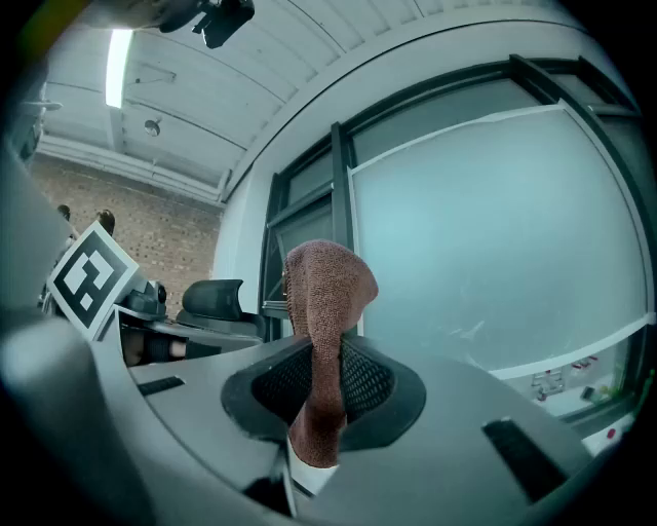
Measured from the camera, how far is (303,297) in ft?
0.371

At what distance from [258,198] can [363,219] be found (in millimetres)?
1175

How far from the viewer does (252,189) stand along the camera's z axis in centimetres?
142.9

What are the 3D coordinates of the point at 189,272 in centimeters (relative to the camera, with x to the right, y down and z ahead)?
(-183.7, 17.3, 162.3)

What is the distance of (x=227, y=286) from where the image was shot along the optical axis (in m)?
0.522

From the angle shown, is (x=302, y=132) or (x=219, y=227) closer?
(x=302, y=132)

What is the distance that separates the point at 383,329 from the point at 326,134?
163.4 centimetres

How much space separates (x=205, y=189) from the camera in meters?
1.605

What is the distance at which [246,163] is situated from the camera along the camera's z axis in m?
1.550

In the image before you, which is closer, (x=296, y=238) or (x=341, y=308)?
(x=341, y=308)

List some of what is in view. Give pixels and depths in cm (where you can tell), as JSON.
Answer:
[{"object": "big frosted pane", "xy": [493, 247]}, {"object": "rust-brown cloth", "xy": [326, 283], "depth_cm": 10.4}]

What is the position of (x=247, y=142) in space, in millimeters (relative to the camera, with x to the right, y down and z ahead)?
(-931, -1345, 1401)

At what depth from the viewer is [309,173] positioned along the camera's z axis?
4.759 ft

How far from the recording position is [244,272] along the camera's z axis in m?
1.250

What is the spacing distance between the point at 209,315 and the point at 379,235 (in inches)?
34.11

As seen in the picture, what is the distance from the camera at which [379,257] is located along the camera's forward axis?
785mm

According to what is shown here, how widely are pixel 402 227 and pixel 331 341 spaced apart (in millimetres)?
768

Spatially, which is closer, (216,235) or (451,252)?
(451,252)
